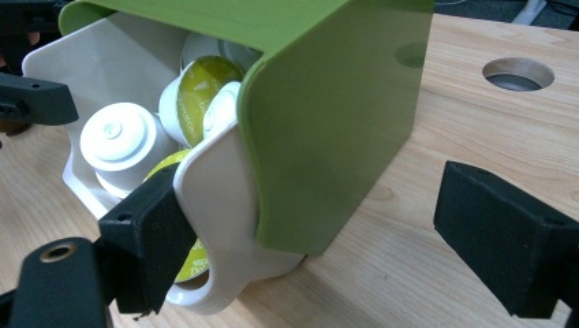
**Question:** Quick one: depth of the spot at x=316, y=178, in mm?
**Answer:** 126

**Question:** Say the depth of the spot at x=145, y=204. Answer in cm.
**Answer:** 6.4

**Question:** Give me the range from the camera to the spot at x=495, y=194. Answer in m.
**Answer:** 0.071

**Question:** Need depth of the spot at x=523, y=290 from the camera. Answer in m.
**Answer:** 0.064

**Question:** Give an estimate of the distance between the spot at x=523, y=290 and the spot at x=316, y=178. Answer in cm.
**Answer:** 7.6

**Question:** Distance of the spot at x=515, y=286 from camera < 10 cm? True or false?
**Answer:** True.

